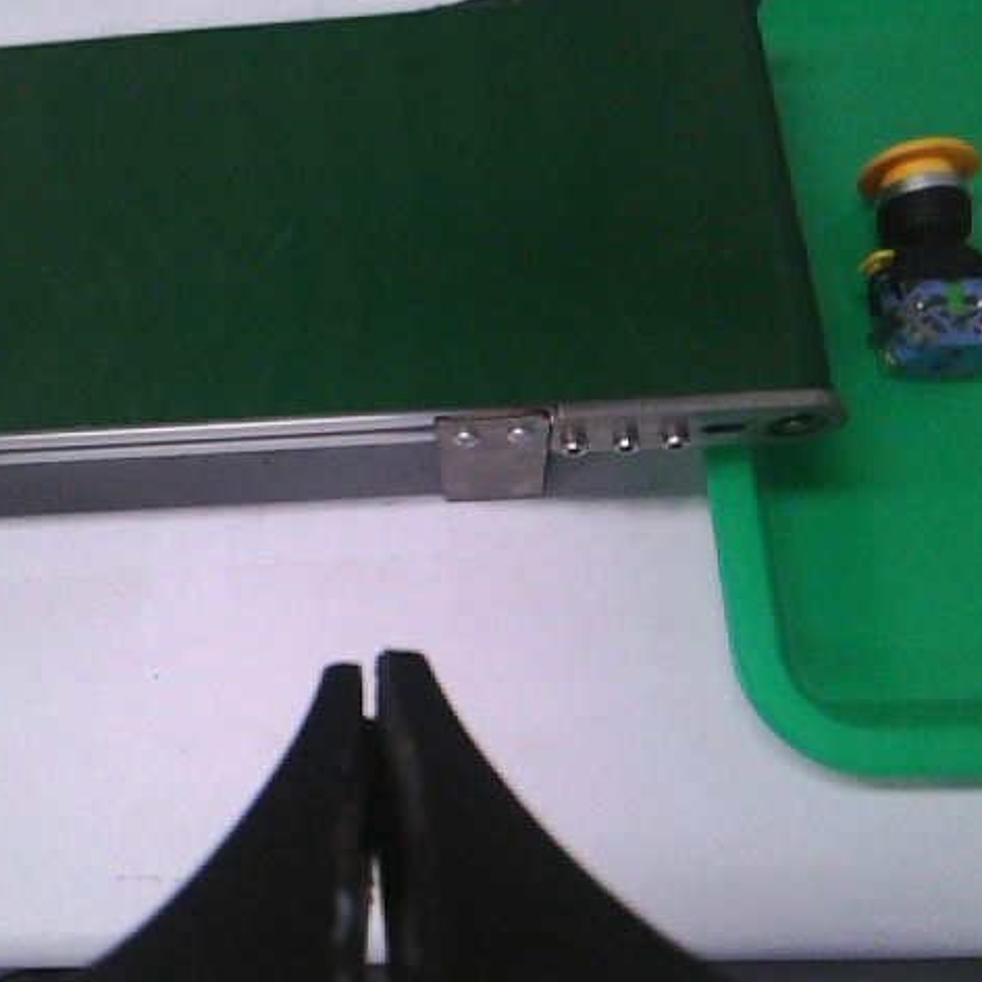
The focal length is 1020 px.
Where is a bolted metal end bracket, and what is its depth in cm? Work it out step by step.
Location: (498, 454)
Edges: (437, 455), (548, 455)
Size in the image = 548 - 437 = 111 px
Real size ≈ 3.3 cm
Distance from the camera = focal length * real size / size in the image = 1020 * 3.3 / 111 = 30.3 cm
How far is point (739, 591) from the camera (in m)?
0.303
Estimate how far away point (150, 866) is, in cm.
31.5
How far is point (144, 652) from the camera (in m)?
0.342
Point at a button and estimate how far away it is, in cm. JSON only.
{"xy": [926, 256], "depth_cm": 33.6}
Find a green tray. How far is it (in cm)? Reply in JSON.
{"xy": [874, 610], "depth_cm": 32.1}
